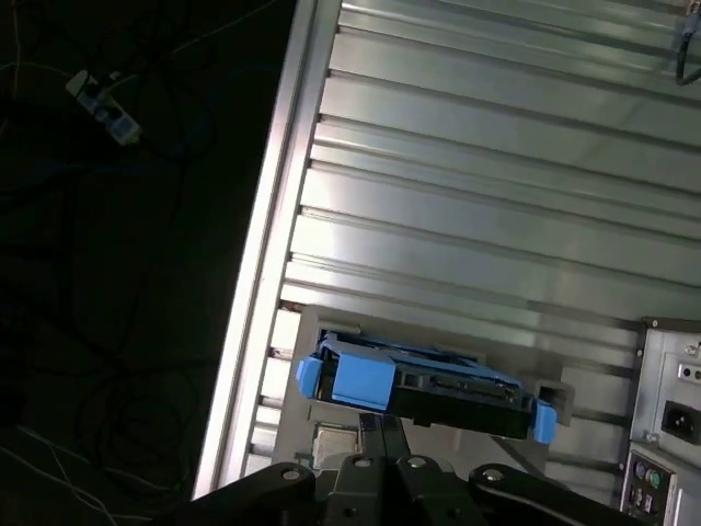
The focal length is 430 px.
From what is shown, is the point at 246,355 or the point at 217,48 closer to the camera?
the point at 246,355

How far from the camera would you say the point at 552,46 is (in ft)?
1.210

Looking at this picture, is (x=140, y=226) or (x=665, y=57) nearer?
(x=665, y=57)

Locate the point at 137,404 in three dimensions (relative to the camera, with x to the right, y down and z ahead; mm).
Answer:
(-572, 366, 1155)

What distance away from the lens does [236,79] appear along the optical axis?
1198mm

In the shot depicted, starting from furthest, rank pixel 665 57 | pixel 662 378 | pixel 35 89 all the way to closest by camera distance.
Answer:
1. pixel 35 89
2. pixel 665 57
3. pixel 662 378

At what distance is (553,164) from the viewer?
0.364 meters

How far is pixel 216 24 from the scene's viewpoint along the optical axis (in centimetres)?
120.1

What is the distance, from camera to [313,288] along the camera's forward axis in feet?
1.167

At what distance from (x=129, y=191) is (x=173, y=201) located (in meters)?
0.121

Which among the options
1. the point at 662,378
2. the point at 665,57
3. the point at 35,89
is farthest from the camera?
the point at 35,89

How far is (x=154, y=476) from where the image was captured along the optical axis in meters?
1.152

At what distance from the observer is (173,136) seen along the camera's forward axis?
118.2cm

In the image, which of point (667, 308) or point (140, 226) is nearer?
point (667, 308)

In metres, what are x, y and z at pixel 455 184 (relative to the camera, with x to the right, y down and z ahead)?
(0.087, -0.070, 0.362)

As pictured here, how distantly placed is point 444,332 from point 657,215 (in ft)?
0.685

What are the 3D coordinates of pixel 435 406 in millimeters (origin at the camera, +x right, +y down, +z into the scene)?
(39, 63, 200)

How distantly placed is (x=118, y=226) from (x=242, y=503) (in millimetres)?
1243

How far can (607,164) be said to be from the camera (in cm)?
36.5

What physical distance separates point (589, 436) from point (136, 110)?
1.274 m

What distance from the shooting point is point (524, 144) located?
14.33 inches

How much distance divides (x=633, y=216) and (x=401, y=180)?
0.655 feet

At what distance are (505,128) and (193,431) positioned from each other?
1.113 m
